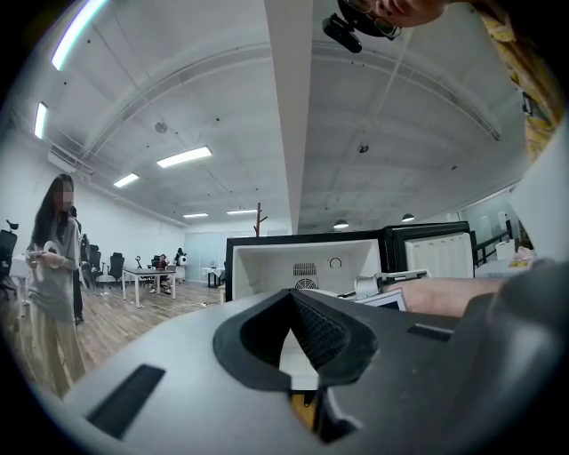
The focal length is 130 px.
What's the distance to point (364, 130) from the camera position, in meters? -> Approximately 2.131 meters
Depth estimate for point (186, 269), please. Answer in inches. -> Approximately 188.7 inches
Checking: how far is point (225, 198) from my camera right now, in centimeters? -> Approximately 485.7 centimeters
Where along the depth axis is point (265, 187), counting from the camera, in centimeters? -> Approximately 441.2 centimeters
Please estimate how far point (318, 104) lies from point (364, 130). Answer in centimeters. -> Approximately 111.2 centimeters
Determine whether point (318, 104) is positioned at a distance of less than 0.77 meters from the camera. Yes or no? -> No
